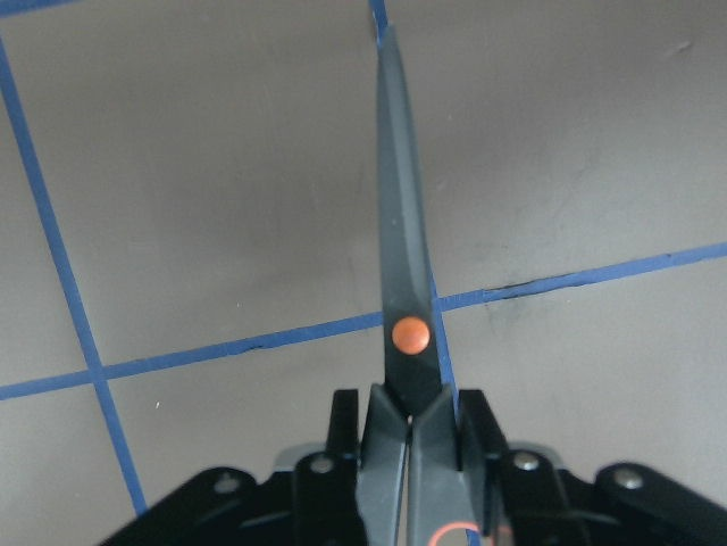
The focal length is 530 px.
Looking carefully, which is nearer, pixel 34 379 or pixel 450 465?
pixel 450 465

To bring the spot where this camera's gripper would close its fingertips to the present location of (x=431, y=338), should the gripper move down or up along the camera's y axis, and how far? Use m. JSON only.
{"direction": "up", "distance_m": 0.039}

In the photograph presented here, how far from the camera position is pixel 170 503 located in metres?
0.10

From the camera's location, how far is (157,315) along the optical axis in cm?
36.1

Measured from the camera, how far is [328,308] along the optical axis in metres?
0.37

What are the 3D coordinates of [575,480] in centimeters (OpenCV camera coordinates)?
(4.7, 4.7, 11.8)

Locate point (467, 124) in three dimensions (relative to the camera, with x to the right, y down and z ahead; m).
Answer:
(0.066, -0.099, 0.353)

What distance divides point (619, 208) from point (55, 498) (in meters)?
0.45

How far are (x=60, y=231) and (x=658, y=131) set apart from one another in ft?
1.35

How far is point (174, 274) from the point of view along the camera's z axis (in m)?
0.36

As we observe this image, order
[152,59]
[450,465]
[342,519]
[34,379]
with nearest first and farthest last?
[342,519] < [450,465] < [152,59] < [34,379]

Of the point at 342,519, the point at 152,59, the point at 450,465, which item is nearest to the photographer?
the point at 342,519

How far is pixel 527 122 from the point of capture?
13.95 inches

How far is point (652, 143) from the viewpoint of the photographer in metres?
0.36

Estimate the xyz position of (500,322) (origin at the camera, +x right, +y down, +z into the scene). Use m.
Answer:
(0.094, 0.036, 0.373)

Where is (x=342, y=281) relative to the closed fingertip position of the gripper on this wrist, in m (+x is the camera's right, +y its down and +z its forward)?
(-0.030, -0.052, 0.204)

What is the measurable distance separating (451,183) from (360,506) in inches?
10.02

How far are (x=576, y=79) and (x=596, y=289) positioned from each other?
14.5cm

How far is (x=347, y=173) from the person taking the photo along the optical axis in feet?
1.16

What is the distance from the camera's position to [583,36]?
13.72 inches

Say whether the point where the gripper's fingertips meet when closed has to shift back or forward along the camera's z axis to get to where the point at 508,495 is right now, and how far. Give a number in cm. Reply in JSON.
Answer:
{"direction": "back", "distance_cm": 5.8}

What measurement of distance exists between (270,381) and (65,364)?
142mm

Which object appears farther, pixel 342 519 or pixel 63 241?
pixel 63 241

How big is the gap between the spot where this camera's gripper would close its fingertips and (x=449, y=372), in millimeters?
220

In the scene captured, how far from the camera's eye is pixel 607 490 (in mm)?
105
